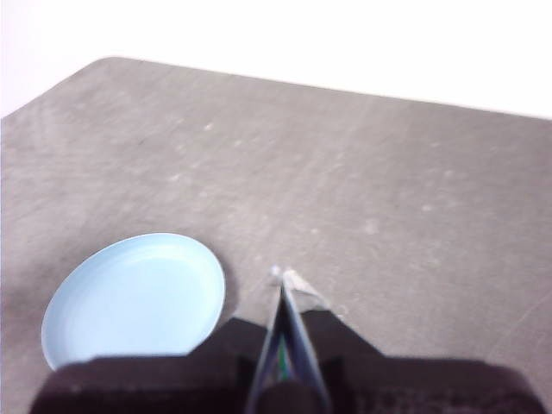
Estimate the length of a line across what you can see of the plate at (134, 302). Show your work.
Actual span ≈ 20.4 cm
Edges: (48, 307), (224, 287)
Apparent span = sqrt((224 - 48)^2 + (307 - 287)^2) = 177 px
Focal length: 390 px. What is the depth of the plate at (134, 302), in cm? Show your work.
Distance = focal length * actual span / apparent span = 390 * 20.4 / 177 = 44.9 cm
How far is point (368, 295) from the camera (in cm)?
44.9
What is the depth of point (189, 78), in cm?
85.3
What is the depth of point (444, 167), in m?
0.59
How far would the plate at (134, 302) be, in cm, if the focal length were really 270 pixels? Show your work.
Distance = focal length * actual span / apparent span = 270 * 20.4 / 177 = 31.1 cm
